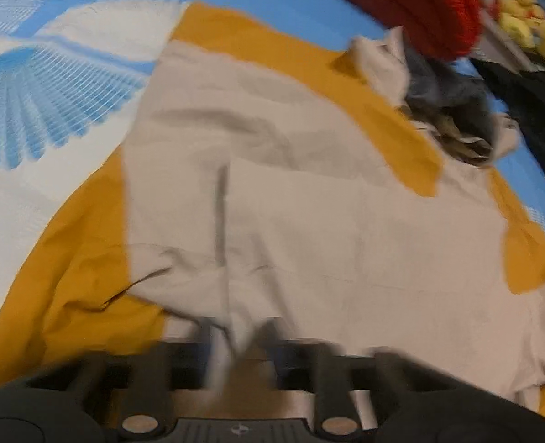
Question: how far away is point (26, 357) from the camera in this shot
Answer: 11.1 cm

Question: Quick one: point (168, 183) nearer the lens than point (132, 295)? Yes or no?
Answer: no

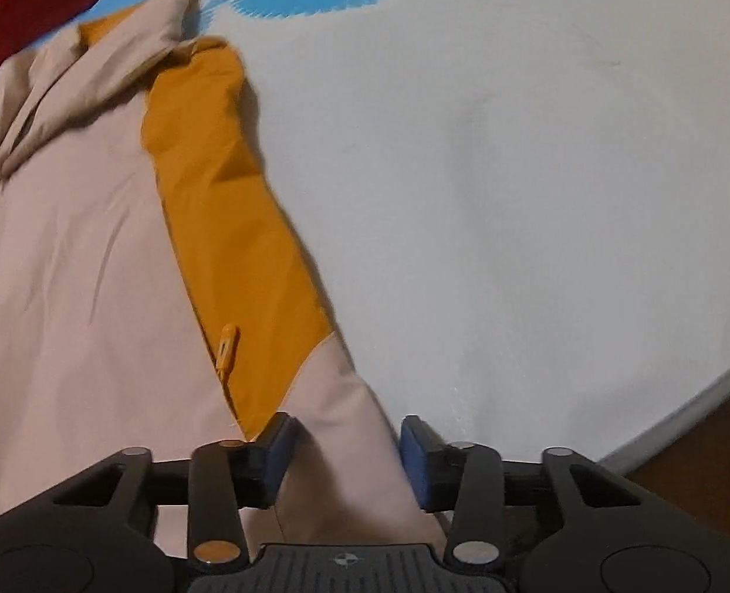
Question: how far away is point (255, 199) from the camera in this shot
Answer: 20.5 cm

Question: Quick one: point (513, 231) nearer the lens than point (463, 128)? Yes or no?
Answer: yes

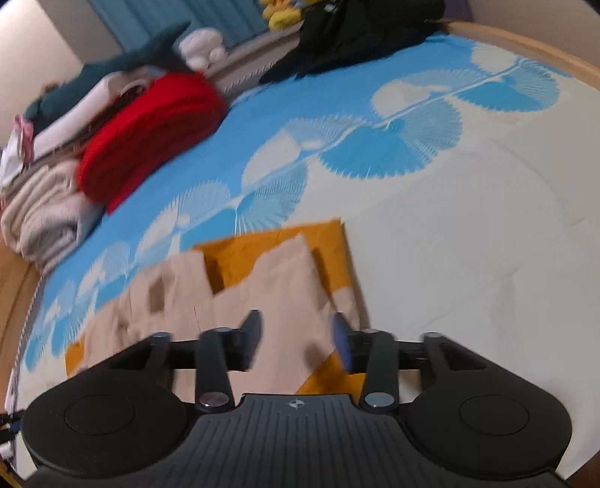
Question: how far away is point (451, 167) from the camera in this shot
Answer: 30.5 cm

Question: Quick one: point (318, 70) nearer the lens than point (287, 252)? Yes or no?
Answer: no

